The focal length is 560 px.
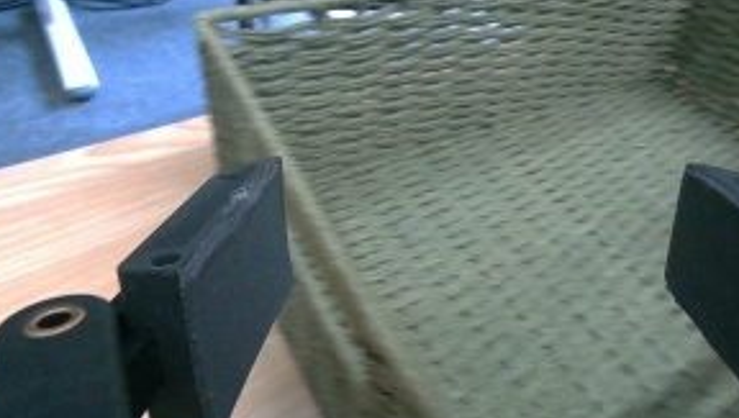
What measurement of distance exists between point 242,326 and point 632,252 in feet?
0.957

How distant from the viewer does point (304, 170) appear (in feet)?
1.097

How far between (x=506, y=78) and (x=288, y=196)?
23.3cm

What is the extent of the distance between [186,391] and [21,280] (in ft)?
0.867

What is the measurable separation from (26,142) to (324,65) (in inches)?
49.18

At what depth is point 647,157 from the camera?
1.247 feet

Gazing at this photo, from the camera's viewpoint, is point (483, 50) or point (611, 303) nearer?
point (611, 303)

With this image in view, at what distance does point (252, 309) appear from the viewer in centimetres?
8.6

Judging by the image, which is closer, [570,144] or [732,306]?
[732,306]

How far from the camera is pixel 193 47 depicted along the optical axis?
161.8 cm

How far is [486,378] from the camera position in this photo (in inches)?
10.20

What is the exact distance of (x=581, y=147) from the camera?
38.3cm

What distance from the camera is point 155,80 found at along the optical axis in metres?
1.494

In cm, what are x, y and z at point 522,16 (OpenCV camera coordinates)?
(9.6, -12.1, 33.5)

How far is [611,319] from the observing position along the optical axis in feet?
0.934

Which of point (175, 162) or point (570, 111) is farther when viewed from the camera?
point (570, 111)

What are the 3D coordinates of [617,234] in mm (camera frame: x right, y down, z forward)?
(151, 16, 327)
